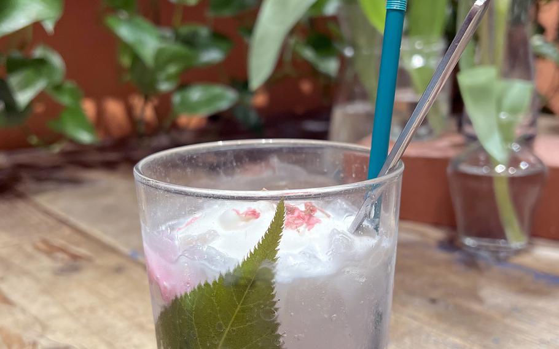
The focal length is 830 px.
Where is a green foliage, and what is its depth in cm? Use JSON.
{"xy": [203, 99], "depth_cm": 87.6}
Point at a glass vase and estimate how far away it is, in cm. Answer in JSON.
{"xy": [496, 198], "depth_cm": 62.3}
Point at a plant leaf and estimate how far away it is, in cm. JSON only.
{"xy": [483, 107], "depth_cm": 58.4}
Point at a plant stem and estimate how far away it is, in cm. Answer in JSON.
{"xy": [507, 210], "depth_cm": 61.5}
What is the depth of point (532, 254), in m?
0.610
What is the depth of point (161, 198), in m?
0.407
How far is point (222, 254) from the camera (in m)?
0.397
